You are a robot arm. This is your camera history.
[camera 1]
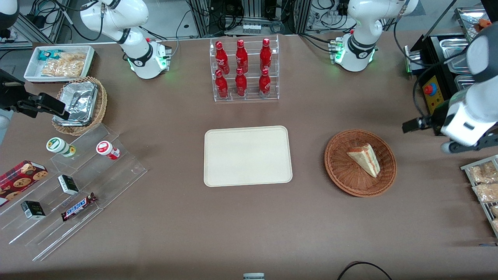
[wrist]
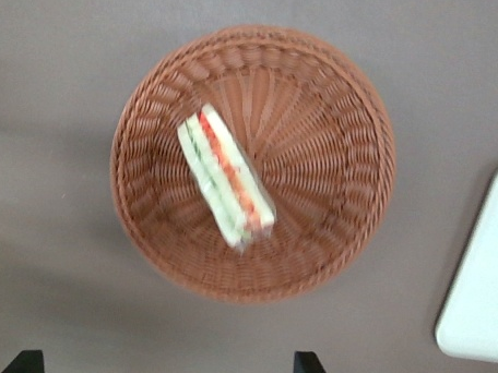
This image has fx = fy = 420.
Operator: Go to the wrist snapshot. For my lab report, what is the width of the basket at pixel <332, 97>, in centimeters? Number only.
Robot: 28.9
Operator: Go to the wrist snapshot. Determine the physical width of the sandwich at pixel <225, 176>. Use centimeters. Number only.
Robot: 5.3
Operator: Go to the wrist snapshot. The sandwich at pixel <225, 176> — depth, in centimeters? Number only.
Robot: 40.2
